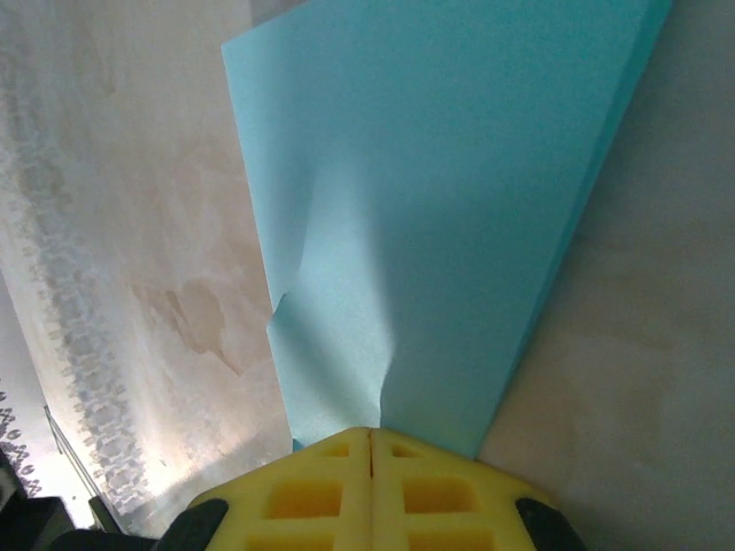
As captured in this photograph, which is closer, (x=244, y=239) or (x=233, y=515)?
(x=233, y=515)

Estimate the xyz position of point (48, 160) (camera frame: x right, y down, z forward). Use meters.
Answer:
(-0.156, -0.059, 0.218)

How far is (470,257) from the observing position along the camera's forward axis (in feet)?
0.205

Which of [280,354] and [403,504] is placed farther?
[280,354]

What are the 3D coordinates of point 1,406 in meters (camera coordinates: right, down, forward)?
(-0.478, 0.165, 0.584)

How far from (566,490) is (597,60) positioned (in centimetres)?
5.6

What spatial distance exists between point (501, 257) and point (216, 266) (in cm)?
8.6

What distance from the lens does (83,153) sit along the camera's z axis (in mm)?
176

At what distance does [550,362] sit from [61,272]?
302 mm

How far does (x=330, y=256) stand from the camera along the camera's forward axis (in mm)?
84

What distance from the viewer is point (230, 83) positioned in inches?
3.63

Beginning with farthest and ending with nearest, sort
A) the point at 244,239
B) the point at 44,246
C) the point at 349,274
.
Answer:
1. the point at 44,246
2. the point at 244,239
3. the point at 349,274

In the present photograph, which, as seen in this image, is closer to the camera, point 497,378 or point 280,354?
point 497,378

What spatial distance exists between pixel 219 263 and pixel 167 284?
0.140 feet

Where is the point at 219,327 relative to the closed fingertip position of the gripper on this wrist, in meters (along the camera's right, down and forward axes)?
(-0.044, -0.022, 0.038)

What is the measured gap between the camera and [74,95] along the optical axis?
0.165 metres

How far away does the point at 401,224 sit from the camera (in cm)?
6.9

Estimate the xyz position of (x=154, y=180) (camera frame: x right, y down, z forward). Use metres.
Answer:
(-0.064, -0.030, 0.135)

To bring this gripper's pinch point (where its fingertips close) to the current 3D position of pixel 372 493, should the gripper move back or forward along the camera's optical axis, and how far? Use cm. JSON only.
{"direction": "back", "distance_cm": 2.8}

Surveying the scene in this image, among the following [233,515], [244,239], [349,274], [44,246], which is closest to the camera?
[233,515]

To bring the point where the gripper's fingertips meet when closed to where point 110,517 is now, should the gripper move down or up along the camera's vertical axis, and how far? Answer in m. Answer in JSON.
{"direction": "down", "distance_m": 0.201}

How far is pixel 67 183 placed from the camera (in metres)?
0.206

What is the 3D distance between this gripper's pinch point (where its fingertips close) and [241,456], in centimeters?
7.4

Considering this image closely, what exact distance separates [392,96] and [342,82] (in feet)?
0.034

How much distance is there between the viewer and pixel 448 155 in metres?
0.060

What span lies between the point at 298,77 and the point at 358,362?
52 millimetres

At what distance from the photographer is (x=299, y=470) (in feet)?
0.238
